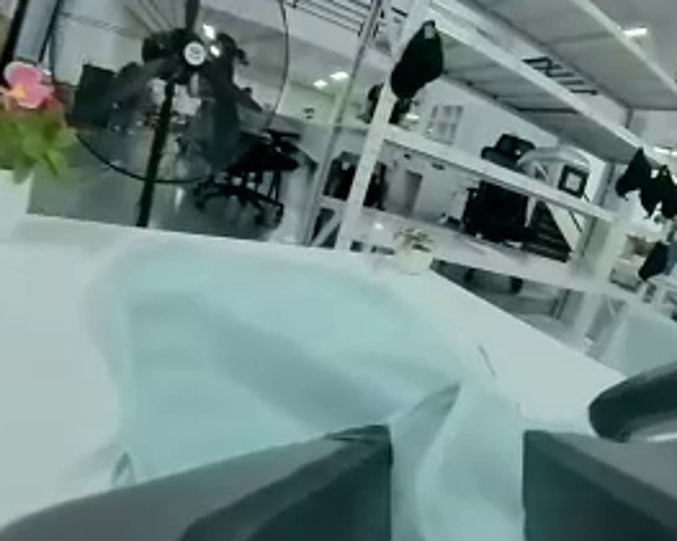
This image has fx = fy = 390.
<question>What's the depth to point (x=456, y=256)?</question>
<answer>Approximately 148.3 cm.</answer>
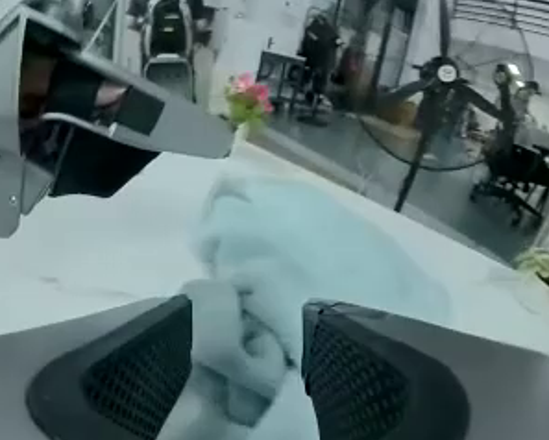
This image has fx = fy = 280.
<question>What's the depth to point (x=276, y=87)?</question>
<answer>Approximately 339.9 cm.</answer>
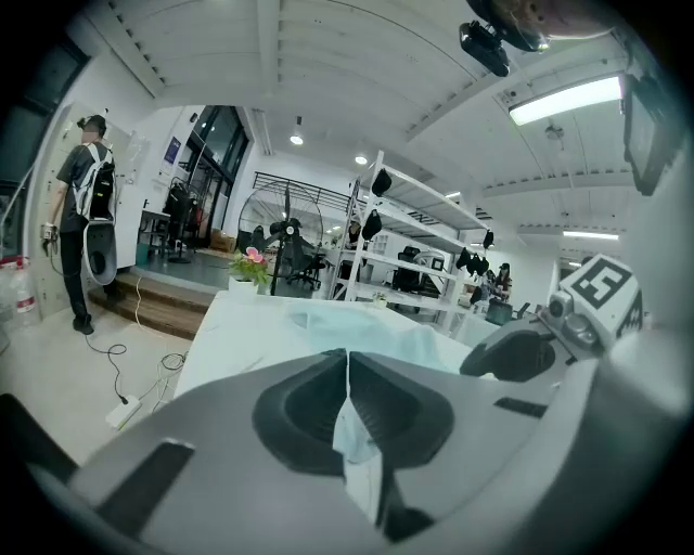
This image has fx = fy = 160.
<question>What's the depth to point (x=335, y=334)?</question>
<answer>Approximately 39.1 cm.</answer>
